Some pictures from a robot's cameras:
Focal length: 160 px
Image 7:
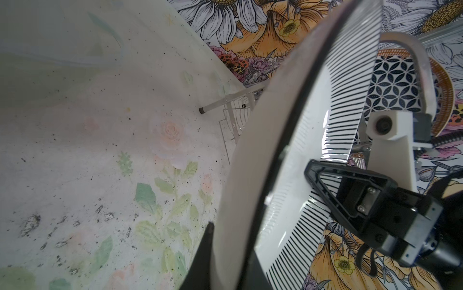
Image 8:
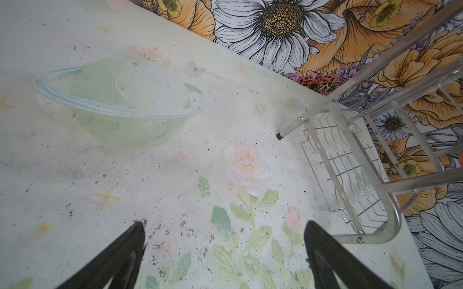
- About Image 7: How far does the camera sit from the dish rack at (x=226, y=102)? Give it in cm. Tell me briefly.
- Somewhere near 39.7 cm.
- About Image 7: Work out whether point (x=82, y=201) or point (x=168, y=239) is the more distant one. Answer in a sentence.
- It would be point (x=168, y=239).
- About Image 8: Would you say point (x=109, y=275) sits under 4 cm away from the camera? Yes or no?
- No.
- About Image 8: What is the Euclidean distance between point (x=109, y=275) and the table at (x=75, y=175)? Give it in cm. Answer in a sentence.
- They're about 22.2 cm apart.
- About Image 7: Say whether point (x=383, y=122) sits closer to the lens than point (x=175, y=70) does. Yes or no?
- Yes.
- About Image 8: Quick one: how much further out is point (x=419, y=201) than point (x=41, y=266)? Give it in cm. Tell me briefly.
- by 35.5 cm
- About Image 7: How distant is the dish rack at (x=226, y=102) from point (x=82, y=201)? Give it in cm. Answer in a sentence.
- That's roughly 30.9 cm.
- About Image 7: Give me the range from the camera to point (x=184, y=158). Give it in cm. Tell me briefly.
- Looks like 35.5 cm.
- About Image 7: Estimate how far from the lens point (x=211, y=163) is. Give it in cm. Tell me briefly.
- Roughly 43.5 cm.
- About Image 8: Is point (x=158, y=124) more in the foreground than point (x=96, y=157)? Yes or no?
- No.
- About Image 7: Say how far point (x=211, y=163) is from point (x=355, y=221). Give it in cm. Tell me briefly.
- Roughly 31.6 cm in a straight line.
